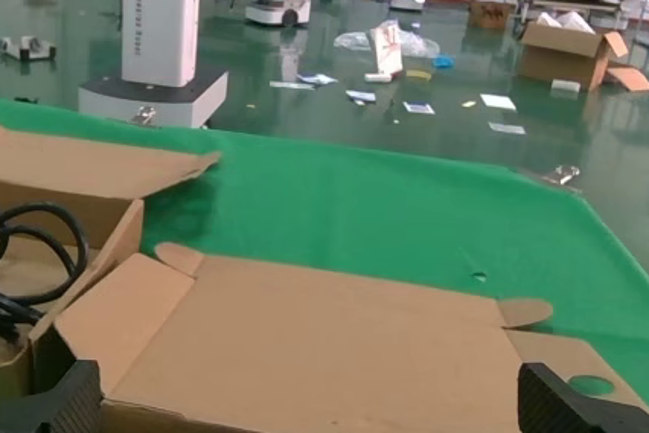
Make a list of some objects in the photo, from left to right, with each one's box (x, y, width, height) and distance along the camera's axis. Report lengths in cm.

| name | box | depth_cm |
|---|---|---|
| clear plastic bag | [334, 29, 106, 30] | 489.7 |
| brown cardboard box | [468, 0, 45, 29] | 628.0 |

